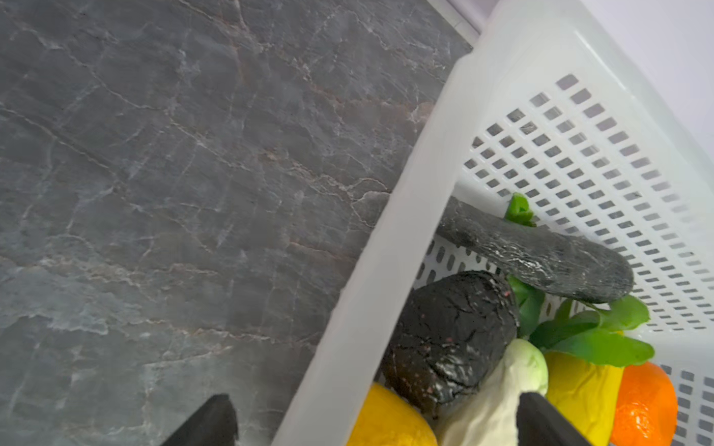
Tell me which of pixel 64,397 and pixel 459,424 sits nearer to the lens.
The nearer one is pixel 64,397.
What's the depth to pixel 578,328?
Roughly 20.9 cm.
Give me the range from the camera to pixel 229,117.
Roughly 18.3 cm.
